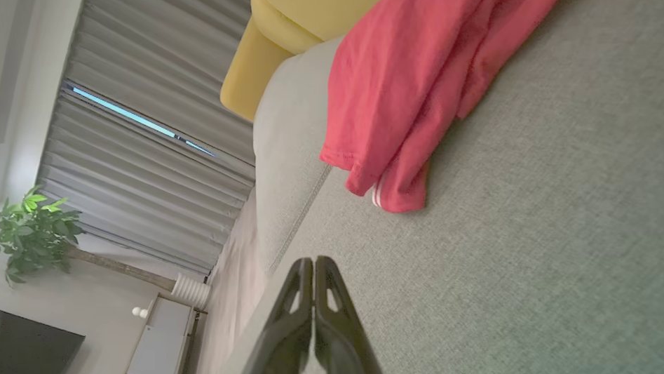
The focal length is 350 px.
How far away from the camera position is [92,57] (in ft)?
10.487

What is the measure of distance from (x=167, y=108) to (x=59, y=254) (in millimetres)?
1701

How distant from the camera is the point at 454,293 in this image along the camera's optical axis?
0.170m

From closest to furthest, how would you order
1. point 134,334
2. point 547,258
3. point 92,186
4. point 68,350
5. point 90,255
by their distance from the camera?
point 547,258 < point 68,350 < point 134,334 < point 90,255 < point 92,186

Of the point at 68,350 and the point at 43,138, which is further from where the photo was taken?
the point at 43,138

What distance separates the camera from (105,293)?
116.95 inches

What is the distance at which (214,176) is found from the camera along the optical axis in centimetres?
372.4

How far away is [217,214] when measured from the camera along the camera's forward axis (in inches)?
152.11

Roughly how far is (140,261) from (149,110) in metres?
1.634

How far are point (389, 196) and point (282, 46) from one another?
2.374 m

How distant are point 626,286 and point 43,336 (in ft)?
10.568

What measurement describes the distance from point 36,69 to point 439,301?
4.147 metres

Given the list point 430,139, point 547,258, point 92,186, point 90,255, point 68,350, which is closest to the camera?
point 547,258

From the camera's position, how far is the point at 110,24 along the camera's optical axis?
10.345ft

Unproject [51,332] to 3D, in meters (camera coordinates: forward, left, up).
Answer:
(2.275, 2.093, -1.063)

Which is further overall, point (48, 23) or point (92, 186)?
point (92, 186)

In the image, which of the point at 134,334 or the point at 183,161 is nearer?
the point at 134,334

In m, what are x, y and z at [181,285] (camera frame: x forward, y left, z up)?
(3.211, 1.478, -0.964)

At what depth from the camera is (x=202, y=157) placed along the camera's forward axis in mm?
3644

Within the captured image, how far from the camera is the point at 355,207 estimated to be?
301mm

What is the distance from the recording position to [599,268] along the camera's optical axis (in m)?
0.126

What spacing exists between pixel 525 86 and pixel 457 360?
5.79 inches

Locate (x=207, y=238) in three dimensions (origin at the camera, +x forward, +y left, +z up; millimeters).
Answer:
(3915, 1452, -601)
